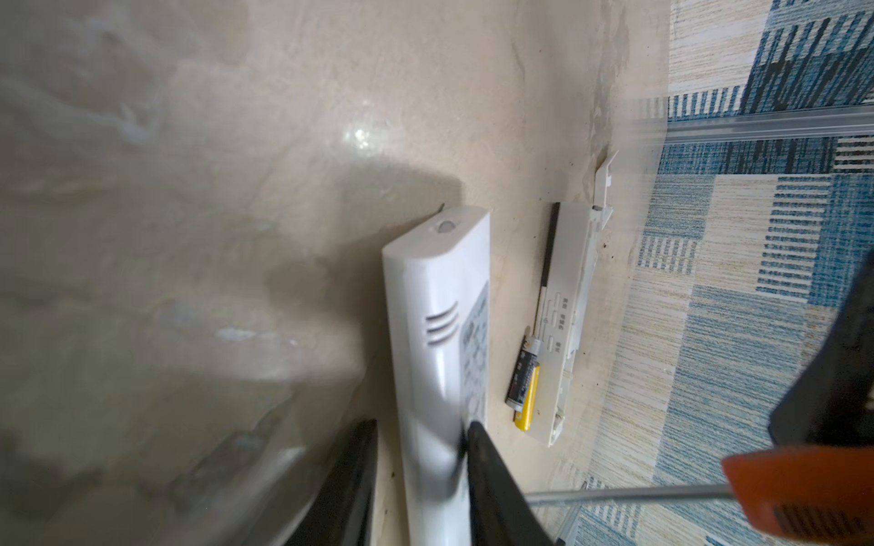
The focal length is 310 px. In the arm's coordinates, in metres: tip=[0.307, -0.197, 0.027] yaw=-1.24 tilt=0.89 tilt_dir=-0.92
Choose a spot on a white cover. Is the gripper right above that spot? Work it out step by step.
White cover: at (570, 306)
Where the gripper would land: (416, 440)
Error right in the picture ≈ 0.135 m
Error up in the picture ≈ 0.005 m
Picture right, in the arm's axes = (cos(yaw), sin(yaw)) = (cos(-1.24), sin(-1.24)) = (0.325, -0.946)
Picture up, in the arm's axes = (-sin(yaw), cos(yaw)) = (0.946, 0.325)
Move = error right * picture right + error up * picture up = 0.135 * (0.325, -0.946) + 0.005 * (0.946, 0.325) = (0.049, -0.126) m
Target = tip + move = (0.307, -0.197) + (0.049, -0.126) = (0.356, -0.323) m
Distance to move = sqrt(0.049^2 + (-0.126)^2) = 0.135 m
Lined up (within 0.02 m)? 0.135 >= 0.02, so no
